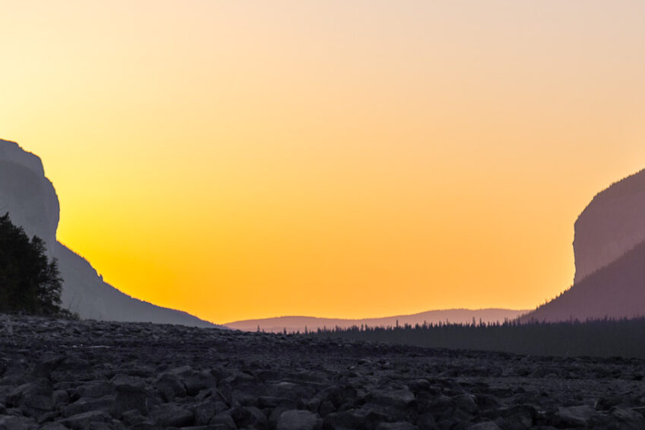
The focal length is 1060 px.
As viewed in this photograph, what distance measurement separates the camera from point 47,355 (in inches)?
643

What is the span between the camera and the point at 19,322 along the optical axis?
1121 inches

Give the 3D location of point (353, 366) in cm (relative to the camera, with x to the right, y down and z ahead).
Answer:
(59, 286, 2022)

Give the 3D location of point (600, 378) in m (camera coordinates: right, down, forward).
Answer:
(5.37, 3.15, 20.67)

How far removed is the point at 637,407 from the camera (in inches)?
549

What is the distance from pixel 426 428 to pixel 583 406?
2.58 meters

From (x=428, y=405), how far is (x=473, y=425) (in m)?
0.90

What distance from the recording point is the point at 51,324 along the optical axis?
1124 inches

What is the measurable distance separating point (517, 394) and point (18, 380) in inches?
264

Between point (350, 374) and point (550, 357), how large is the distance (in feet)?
44.1

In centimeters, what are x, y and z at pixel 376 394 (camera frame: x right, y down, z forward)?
(65, 217, 1289)

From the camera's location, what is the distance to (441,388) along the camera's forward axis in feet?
46.6

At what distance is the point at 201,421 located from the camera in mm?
11473

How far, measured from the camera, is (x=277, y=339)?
105ft

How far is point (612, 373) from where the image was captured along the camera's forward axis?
883 inches

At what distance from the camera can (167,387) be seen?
1285 centimetres

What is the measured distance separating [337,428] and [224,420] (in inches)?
47.7
